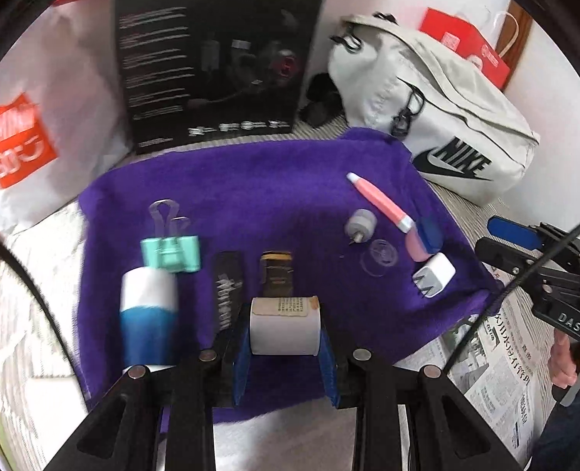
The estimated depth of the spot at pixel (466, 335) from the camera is 0.172 m.
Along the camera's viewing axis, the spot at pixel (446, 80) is 0.204 m out.
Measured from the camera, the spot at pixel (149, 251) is 0.151 m away.
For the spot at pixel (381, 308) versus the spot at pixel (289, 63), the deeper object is the spot at pixel (289, 63).
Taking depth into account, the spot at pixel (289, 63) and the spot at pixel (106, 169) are 0.243 m apart.
